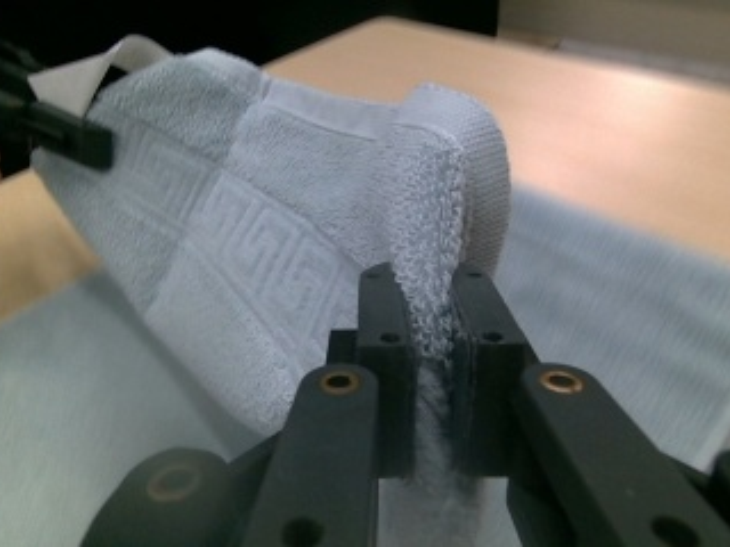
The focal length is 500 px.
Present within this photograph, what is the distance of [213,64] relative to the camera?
0.807 ft

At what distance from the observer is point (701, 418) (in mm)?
205

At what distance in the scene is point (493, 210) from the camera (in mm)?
121

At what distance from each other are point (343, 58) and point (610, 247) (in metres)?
0.423

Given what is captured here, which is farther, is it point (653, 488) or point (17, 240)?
point (17, 240)

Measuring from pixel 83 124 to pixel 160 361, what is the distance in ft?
0.429

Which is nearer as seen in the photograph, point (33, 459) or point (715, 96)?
point (33, 459)

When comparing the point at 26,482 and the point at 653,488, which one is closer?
the point at 653,488

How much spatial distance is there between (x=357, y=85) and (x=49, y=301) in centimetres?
35.1

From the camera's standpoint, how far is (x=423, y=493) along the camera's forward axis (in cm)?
8.6

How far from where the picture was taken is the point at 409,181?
115 mm

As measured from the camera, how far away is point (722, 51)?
1.311 meters

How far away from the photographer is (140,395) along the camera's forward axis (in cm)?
26.6

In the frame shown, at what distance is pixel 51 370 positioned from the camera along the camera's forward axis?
291 millimetres

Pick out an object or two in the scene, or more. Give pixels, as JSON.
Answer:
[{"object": "towel", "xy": [236, 229]}]

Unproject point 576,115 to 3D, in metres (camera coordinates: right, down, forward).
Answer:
(0.173, -0.130, 0.401)

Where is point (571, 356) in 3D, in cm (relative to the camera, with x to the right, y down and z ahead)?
(10.0, 4.0, 23.7)

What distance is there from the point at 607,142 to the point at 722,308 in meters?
0.168
